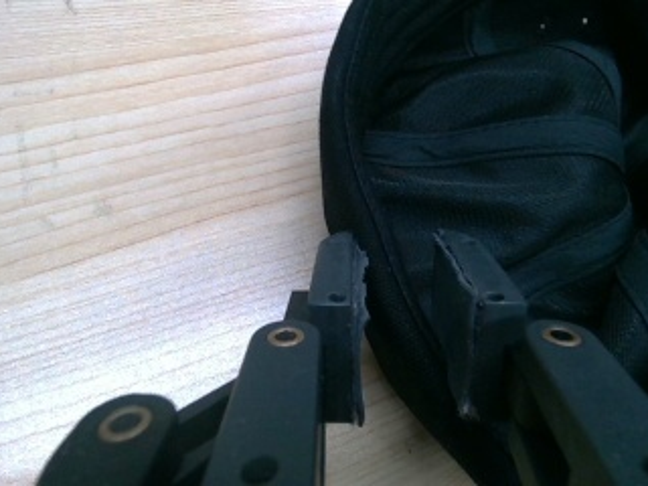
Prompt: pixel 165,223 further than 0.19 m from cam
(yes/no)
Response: no

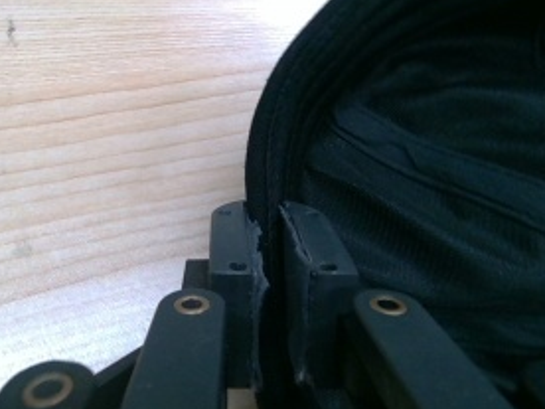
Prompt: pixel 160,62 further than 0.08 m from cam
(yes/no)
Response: yes

